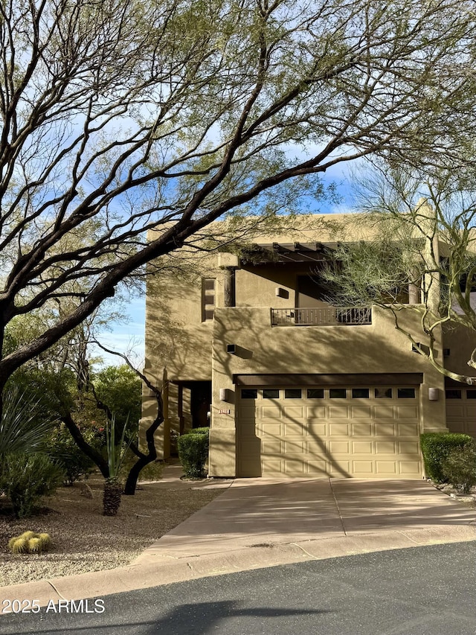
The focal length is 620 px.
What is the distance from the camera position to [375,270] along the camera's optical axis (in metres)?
14.7

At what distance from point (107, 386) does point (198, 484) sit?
29.9 feet

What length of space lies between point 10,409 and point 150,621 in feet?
20.1

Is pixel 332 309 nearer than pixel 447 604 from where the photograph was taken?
No

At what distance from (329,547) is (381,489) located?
6.22 meters

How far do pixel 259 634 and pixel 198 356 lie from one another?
1511 centimetres

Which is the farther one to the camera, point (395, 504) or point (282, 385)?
point (282, 385)

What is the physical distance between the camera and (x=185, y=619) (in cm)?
517

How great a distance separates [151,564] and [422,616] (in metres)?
3.01

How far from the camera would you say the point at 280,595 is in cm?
585

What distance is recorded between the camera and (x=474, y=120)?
9.36 meters

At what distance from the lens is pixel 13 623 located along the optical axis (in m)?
5.14

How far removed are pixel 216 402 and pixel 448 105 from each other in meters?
9.50

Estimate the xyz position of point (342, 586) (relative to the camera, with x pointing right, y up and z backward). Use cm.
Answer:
(102, -263, -610)

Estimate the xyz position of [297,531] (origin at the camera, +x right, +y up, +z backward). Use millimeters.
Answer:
(852, -3048, -8891)

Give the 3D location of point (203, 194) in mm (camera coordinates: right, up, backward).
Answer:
(-522, 1852, -9430)

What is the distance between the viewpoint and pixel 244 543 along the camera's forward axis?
812 cm

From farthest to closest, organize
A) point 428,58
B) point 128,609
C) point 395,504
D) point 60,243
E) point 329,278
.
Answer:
1. point 60,243
2. point 329,278
3. point 395,504
4. point 428,58
5. point 128,609

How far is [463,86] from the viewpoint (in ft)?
29.6

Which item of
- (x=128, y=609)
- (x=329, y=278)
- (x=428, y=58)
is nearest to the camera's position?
(x=128, y=609)

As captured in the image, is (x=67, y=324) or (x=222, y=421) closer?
(x=67, y=324)

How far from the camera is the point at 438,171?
1038cm

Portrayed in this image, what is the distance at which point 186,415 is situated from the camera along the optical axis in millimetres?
21609
